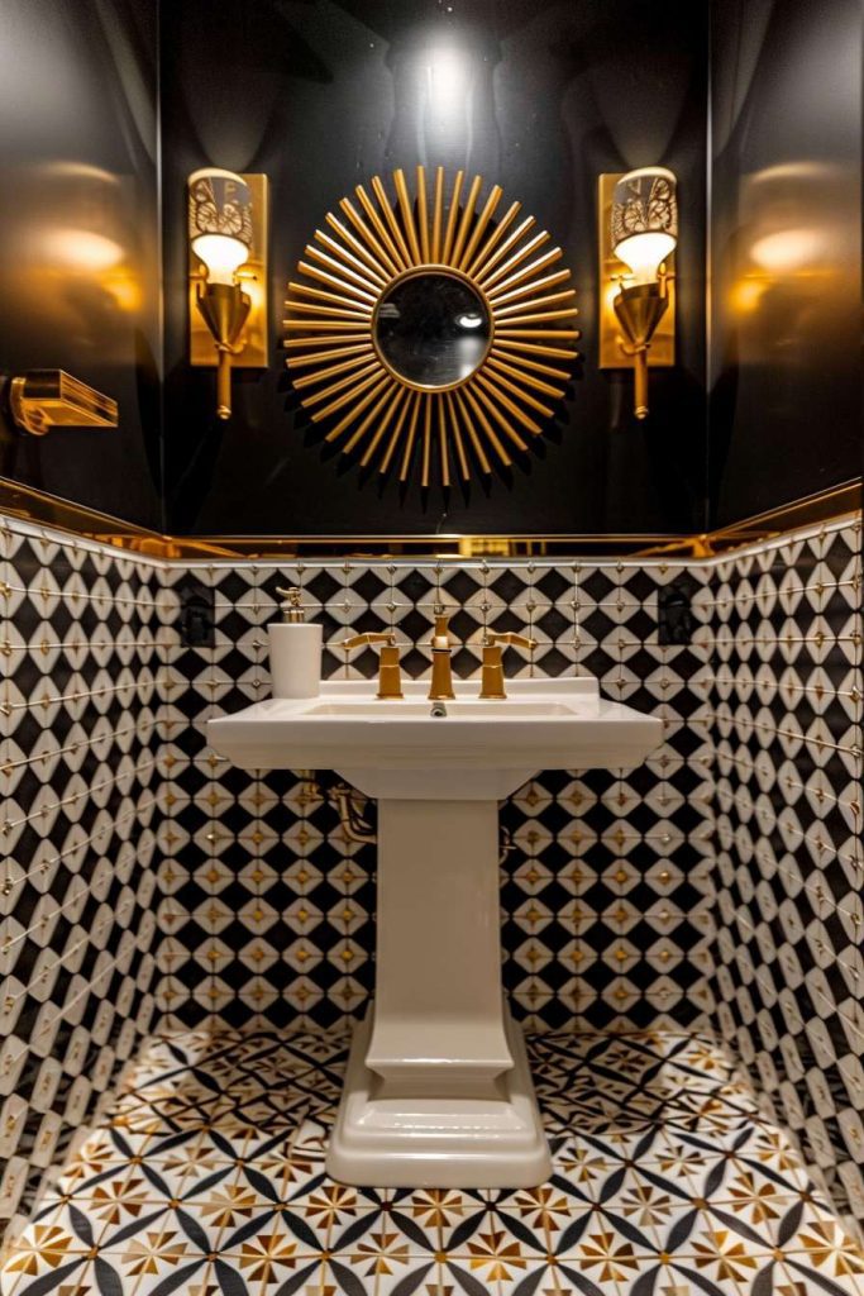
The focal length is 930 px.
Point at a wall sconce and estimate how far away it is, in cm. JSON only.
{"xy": [227, 274], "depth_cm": 163.0}
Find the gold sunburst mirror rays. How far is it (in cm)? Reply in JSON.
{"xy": [430, 327], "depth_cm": 163.0}
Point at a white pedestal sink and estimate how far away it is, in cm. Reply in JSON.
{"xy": [437, 908], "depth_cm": 134.7}
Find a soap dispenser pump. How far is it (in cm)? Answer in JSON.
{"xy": [294, 649], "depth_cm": 154.3}
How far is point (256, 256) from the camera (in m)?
1.642
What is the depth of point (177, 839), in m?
1.656
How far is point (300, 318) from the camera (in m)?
1.650
